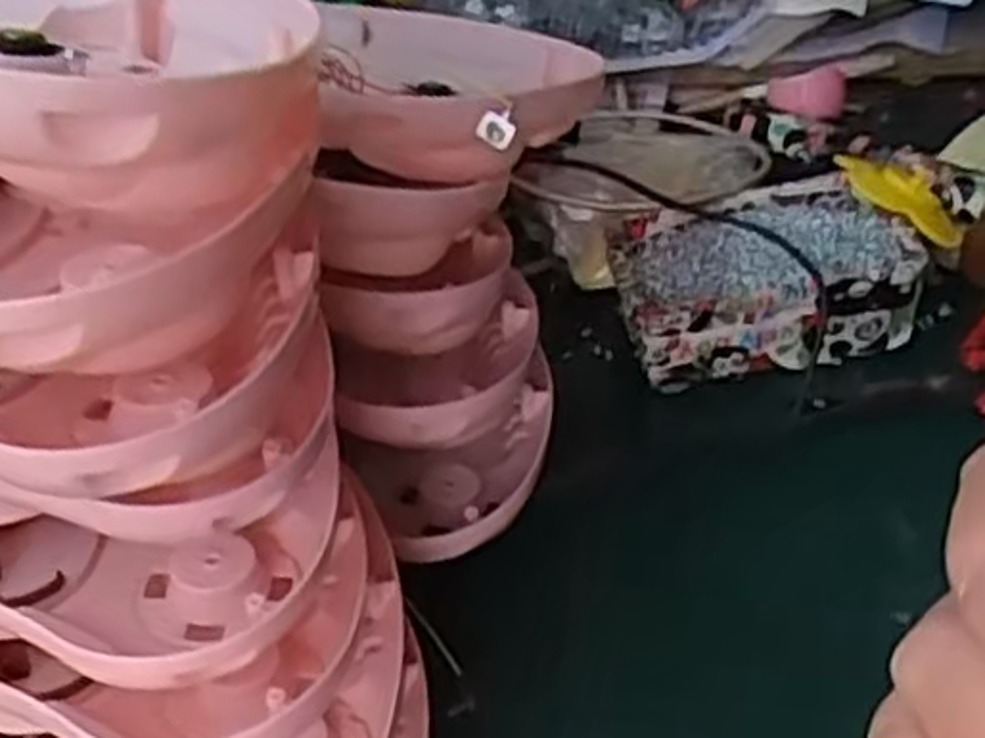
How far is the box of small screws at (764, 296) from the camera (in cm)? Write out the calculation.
Opposite edges: (622, 316), (929, 253)
True size: about 16.6 cm
Apparent size = sqrt((929 - 622)^2 + (316 - 253)^2) = 313 px
Focal length: about 1230 px
Distance = focal length * true size / apparent size = 1230 * 16.6 / 313 = 65.2 cm
